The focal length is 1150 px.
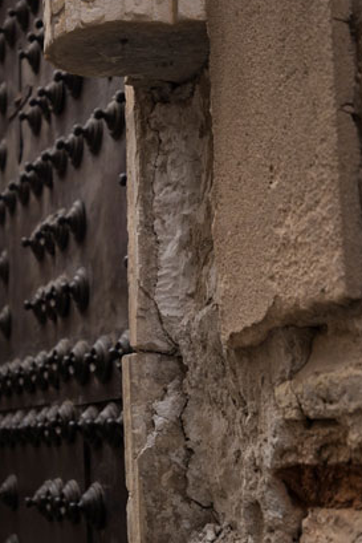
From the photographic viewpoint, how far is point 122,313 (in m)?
2.68

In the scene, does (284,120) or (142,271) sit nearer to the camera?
(284,120)

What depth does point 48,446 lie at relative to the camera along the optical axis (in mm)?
3221

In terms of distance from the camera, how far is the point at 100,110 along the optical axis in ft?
9.09

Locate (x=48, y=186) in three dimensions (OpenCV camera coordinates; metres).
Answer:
(-0.38, -0.25, 3.32)

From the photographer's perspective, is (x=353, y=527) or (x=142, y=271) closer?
(x=353, y=527)

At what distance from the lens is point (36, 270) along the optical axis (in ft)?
11.2

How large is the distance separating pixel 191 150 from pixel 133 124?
0.44ft

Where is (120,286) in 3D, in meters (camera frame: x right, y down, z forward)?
(-0.14, 0.03, 2.70)

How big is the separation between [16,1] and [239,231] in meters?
2.40

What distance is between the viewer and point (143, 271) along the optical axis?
1.78 meters

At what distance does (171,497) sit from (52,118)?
1.76 meters

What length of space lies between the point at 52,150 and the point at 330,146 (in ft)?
6.34

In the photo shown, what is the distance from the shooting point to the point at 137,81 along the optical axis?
1.79m

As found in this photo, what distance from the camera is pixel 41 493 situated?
3090mm

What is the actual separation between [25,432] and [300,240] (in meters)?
2.14

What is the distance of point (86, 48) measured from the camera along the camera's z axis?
5.39 ft

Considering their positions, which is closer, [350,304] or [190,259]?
[350,304]

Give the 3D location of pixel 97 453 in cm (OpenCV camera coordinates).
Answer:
(-20, 44, 282)

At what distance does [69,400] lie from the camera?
3028 millimetres

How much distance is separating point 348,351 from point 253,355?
0.74ft
